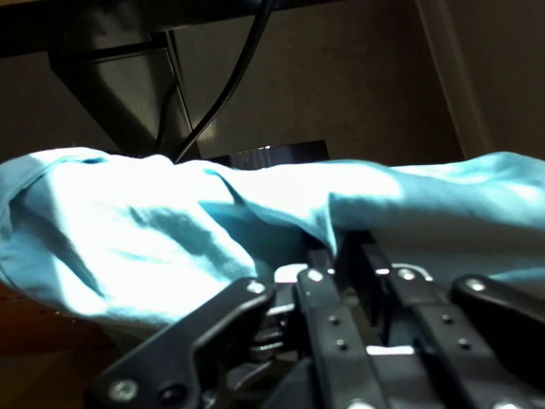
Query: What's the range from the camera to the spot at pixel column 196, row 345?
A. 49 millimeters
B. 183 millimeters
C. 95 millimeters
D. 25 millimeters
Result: C. 95 millimeters
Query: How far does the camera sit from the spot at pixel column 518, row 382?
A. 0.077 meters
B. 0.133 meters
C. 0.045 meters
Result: A. 0.077 meters
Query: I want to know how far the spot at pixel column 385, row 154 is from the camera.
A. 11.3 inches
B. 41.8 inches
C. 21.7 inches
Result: B. 41.8 inches
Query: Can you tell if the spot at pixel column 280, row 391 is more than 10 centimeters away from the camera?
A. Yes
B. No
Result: B. No
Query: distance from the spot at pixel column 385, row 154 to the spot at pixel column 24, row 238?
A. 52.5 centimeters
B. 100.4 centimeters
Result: B. 100.4 centimeters
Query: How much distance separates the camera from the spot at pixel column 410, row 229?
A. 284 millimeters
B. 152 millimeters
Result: B. 152 millimeters
